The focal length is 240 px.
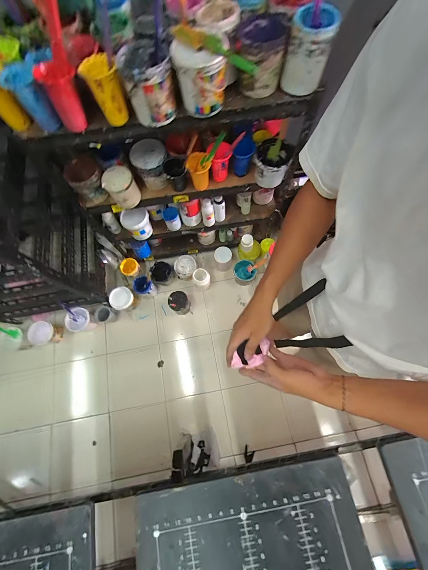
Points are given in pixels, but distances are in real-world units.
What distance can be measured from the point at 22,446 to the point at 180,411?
2.590 feet

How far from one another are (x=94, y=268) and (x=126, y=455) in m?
0.99

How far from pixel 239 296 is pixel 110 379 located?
32.97 inches

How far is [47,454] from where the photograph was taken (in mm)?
1157

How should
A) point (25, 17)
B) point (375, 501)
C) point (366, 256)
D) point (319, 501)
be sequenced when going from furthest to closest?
1. point (375, 501)
2. point (25, 17)
3. point (319, 501)
4. point (366, 256)

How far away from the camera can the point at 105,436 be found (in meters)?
1.17

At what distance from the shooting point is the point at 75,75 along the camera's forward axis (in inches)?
20.87

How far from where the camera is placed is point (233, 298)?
4.464 feet

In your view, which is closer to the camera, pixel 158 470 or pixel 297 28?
pixel 297 28

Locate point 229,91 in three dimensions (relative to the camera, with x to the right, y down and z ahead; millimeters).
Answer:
(41, -511, 623)

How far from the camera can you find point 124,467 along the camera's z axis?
112.5 centimetres

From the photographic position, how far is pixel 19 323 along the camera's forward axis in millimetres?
1333

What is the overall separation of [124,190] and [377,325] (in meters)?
0.82

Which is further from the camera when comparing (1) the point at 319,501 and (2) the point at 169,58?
(2) the point at 169,58

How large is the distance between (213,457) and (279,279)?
108.5 centimetres

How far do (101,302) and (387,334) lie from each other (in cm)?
128.2

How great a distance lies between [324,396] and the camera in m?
0.39

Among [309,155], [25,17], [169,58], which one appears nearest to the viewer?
[309,155]

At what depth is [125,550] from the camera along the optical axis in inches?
40.26

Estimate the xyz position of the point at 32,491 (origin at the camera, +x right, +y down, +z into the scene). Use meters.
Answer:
(-0.846, 0.964, 1.100)

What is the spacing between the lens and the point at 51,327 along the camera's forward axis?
49.87 inches

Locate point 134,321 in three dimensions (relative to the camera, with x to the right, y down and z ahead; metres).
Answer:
(-0.455, 0.211, 1.347)

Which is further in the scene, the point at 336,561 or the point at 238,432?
the point at 238,432
